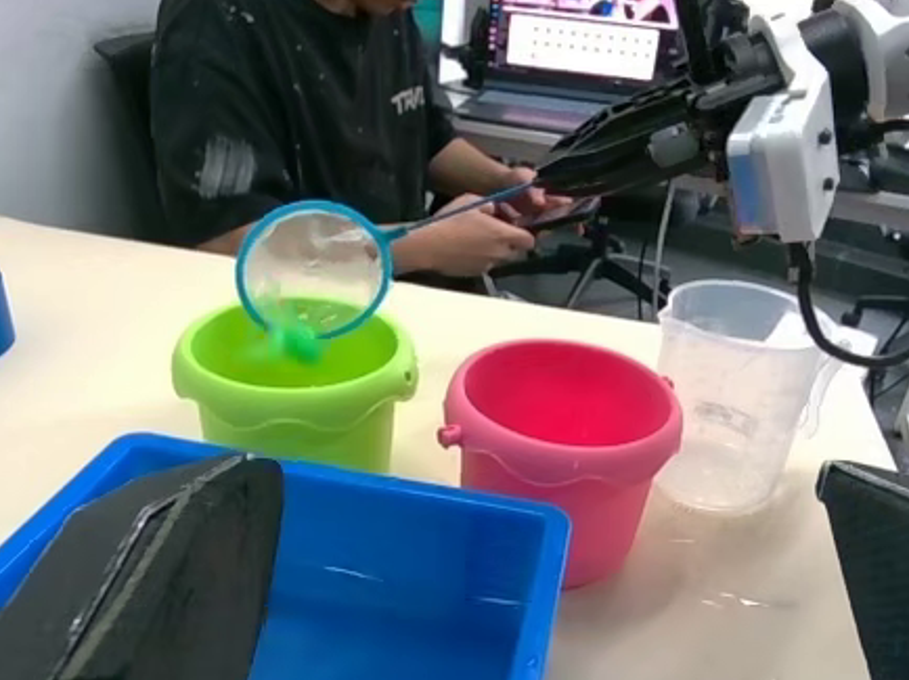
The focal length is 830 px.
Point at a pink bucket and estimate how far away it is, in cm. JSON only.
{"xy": [562, 423], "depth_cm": 43.9}
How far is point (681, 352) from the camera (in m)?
0.426
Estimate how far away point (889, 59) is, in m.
0.318
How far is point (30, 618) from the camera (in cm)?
6.1
